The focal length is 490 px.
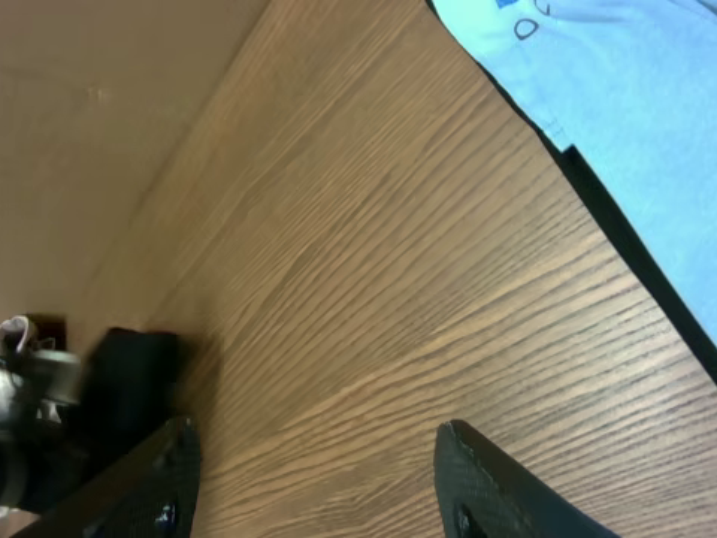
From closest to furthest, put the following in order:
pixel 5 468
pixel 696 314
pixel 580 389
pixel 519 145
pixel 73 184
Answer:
pixel 696 314, pixel 580 389, pixel 519 145, pixel 5 468, pixel 73 184

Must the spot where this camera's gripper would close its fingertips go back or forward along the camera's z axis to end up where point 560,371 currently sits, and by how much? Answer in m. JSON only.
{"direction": "forward", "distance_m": 0.177}

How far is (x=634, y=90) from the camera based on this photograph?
0.242 metres

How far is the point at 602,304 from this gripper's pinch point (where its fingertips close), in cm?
21.5

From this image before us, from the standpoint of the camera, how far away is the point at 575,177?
10.65 inches

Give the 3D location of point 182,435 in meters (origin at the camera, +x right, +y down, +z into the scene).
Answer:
(-0.031, 0.030, 0.084)

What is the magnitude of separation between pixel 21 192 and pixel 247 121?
11.62 inches

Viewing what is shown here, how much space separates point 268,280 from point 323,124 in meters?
0.147

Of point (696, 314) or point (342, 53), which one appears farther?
point (342, 53)

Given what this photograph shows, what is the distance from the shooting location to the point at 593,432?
25.9cm

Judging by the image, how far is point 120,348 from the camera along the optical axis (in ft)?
1.535

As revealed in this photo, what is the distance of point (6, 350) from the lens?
2.437 feet

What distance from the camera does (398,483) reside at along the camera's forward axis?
333 millimetres

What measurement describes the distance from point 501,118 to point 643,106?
0.083 meters

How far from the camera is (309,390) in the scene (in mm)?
397

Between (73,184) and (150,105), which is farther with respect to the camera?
(73,184)

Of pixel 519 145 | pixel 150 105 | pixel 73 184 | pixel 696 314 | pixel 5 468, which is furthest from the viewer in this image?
pixel 73 184

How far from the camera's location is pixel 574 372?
0.876 ft

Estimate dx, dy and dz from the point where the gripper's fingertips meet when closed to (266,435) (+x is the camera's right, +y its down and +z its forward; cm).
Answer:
(-7.4, 11.4, 33.3)

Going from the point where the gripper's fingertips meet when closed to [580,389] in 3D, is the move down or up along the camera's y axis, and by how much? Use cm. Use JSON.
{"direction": "down", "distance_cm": 2.9}

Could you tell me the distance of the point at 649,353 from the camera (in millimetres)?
246

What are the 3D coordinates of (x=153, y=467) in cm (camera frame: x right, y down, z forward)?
(-3.0, 2.9, 6.9)

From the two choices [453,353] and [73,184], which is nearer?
[453,353]

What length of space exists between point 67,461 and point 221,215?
26.8cm

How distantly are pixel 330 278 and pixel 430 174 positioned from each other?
0.116m

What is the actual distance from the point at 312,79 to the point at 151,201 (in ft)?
1.026

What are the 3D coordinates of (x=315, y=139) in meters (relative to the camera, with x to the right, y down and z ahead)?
(-0.037, -0.112, 0.416)
